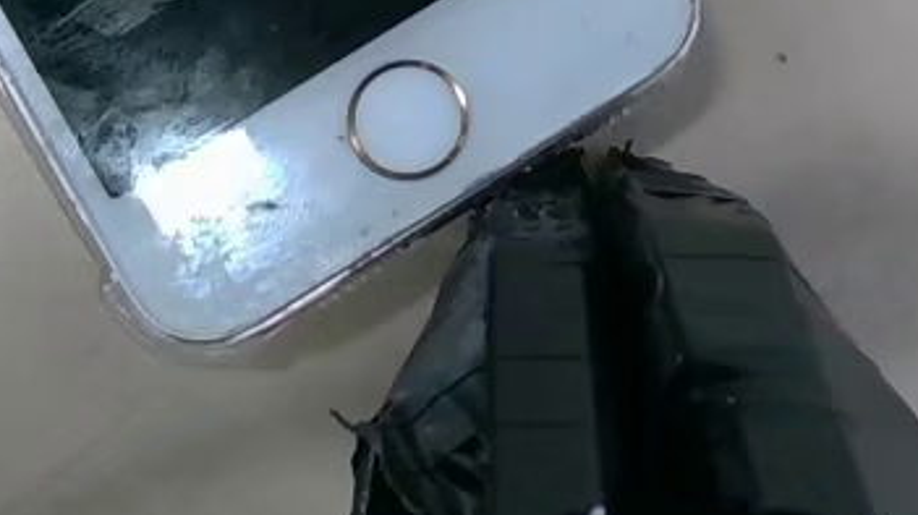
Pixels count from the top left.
Query: Need depth of the round home button from the camera. Answer in inches. A rough figure will do.
Result: I'd say 4 inches.
